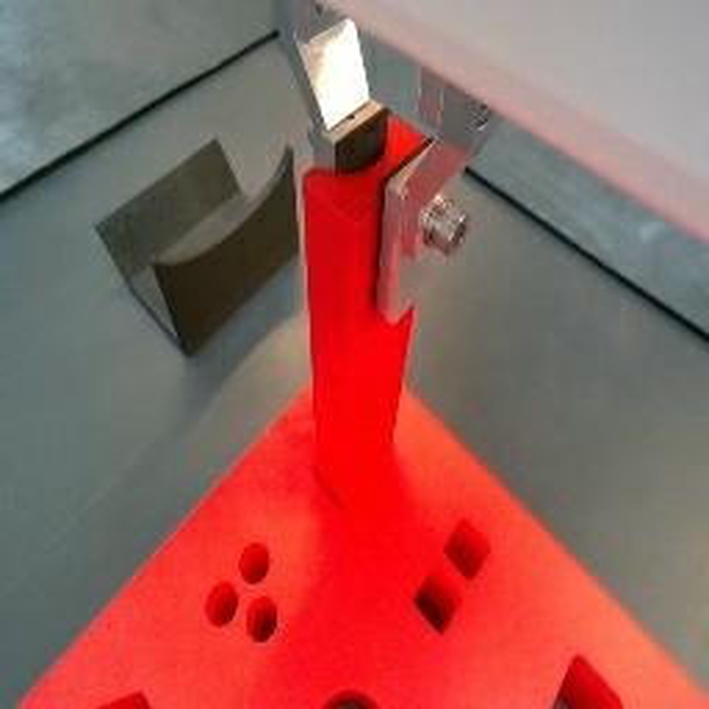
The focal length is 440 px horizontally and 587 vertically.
Is point x=696, y=394 at a shallower depth than point x=222, y=685? Yes or no?
=> no
Length of the straight line joining point x=328, y=184 and point x=264, y=571 in mm? Number only.
=> 162
What distance separates point x=328, y=184 from the camera in mm? Number only.
=> 130
How far from the camera would you say point x=206, y=605 is in mm? Number only.
=> 203
Could you estimate how far point x=447, y=582 is from the camera in mm? Number only.
=> 213
What distance separates point x=477, y=510 from the camera in mm? Number only.
=> 227
